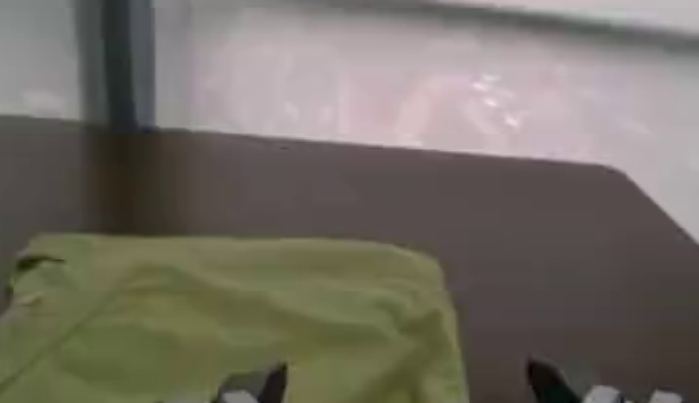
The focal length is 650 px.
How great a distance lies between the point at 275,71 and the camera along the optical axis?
959 mm

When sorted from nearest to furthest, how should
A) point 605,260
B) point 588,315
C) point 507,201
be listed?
1. point 588,315
2. point 605,260
3. point 507,201

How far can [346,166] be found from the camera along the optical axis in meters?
0.720

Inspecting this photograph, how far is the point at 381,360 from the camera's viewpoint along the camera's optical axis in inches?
14.55

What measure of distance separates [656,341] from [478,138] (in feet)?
1.958

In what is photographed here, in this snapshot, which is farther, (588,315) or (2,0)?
(2,0)

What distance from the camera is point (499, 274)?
0.529m

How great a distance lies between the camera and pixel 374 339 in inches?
14.99

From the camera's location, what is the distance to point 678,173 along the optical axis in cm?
106.9

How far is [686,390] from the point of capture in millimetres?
408

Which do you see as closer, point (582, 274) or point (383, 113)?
point (582, 274)

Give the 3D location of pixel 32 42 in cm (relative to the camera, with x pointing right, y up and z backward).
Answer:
(-42.7, 21.4, -90.5)

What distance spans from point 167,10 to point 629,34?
675mm

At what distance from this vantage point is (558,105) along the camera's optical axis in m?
1.008

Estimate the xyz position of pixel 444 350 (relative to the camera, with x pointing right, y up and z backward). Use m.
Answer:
(0.058, -0.090, -0.389)

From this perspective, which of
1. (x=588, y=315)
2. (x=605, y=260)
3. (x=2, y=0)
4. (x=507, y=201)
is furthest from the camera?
(x=2, y=0)

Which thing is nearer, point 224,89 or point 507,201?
point 507,201

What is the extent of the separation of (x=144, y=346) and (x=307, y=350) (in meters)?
0.088

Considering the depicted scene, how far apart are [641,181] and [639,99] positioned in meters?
0.143

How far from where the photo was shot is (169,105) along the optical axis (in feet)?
3.166

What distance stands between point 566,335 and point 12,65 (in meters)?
0.818

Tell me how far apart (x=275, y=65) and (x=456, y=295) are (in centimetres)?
56.7

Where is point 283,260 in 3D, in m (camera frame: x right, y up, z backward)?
(-0.044, -0.041, -0.448)
